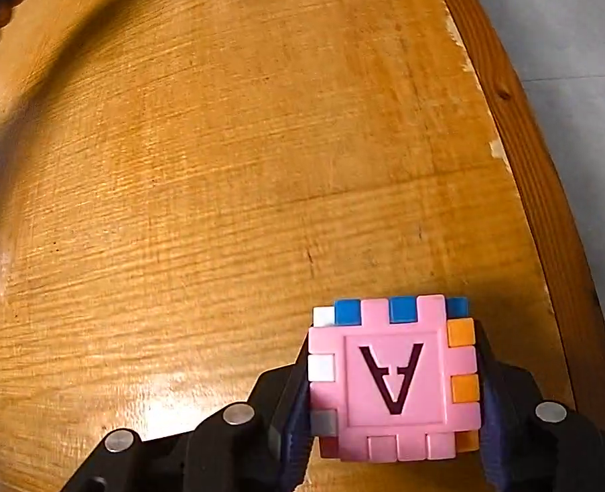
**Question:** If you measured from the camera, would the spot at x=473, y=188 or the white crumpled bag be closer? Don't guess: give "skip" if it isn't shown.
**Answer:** skip

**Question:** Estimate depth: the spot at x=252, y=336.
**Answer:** 134 millimeters

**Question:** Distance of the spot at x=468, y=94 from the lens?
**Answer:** 143 millimeters

